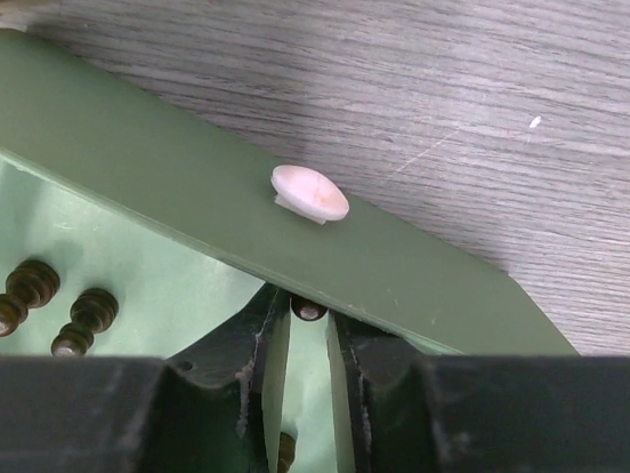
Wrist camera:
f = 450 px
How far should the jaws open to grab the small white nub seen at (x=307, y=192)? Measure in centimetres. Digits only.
1.2
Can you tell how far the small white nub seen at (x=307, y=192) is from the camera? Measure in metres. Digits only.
0.110
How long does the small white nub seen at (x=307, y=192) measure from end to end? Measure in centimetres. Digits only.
2.1
